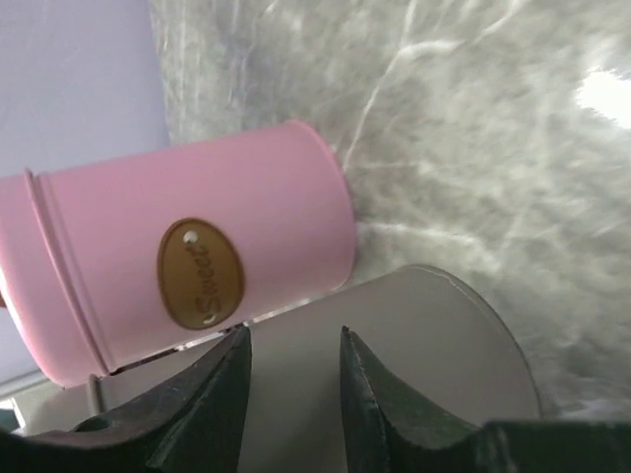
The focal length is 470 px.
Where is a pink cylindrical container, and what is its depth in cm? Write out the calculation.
Location: (124, 259)
Opposite edges: (2, 293), (345, 183)
Span in pixels = √((345 − 2)² + (293 − 183)²) = 360 px
True span ≈ 16.0 cm
Distance from the camera = focal length × true span / span in pixels = 470 × 16.0 / 360 = 20.9 cm
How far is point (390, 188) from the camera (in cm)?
21.0
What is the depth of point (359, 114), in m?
0.213
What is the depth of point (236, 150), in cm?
23.3
